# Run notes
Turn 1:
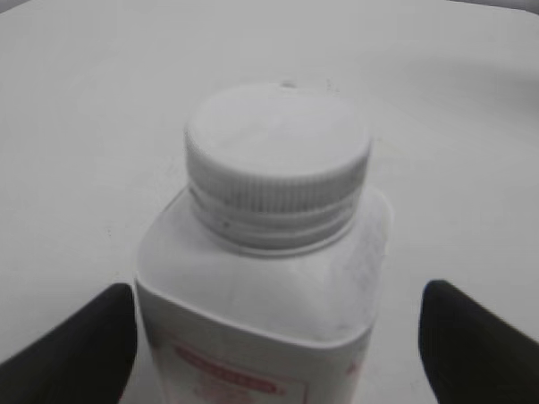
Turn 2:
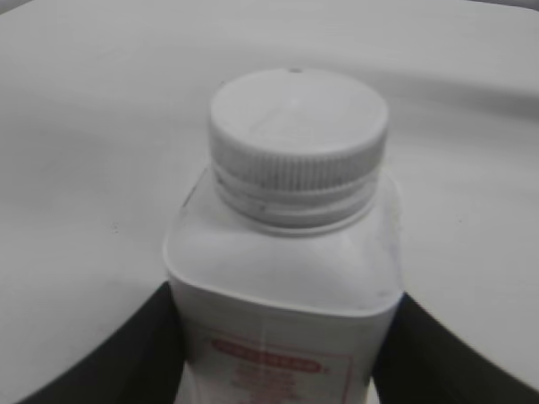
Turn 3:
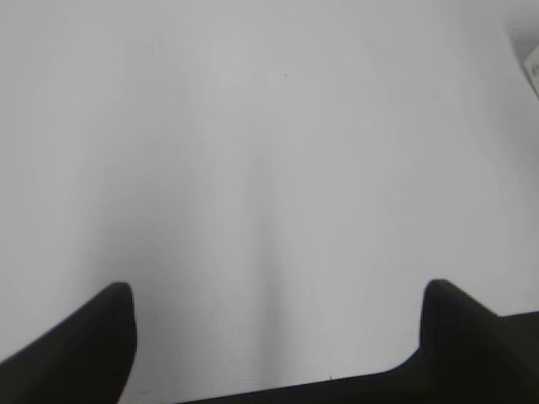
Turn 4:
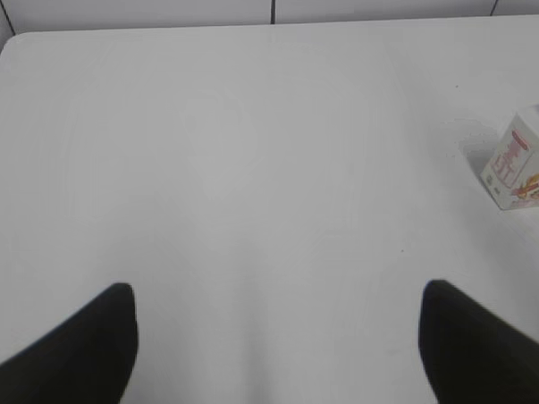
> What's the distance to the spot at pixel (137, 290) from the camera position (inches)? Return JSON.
{"result_in": 15.2}
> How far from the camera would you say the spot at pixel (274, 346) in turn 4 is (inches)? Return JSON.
{"result_in": 14.0}
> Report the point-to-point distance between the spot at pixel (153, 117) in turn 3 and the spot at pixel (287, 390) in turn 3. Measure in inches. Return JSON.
{"result_in": 9.5}
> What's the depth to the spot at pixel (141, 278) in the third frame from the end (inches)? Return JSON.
{"result_in": 8.2}
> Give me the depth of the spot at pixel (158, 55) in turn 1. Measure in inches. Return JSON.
{"result_in": 16.0}
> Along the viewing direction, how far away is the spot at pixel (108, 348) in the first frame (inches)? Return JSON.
{"result_in": 4.1}
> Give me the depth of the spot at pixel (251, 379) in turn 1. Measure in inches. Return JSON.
{"result_in": 4.0}
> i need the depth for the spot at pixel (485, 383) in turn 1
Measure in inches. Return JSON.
{"result_in": 3.5}
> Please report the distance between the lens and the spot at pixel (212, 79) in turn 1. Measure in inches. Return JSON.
{"result_in": 14.7}
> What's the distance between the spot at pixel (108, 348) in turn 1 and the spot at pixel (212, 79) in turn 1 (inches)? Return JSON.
{"result_in": 12.0}
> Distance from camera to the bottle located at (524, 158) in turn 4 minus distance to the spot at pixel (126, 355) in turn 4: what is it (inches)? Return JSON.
{"result_in": 12.0}
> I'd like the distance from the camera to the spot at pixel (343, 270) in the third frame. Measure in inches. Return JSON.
{"result_in": 12.9}
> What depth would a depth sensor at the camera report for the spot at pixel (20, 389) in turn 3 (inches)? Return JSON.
{"result_in": 2.9}
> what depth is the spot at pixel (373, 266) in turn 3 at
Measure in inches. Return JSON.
{"result_in": 13.0}
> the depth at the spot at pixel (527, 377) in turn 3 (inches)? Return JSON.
{"result_in": 3.0}
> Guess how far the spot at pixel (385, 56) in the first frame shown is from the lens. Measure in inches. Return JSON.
{"result_in": 16.7}
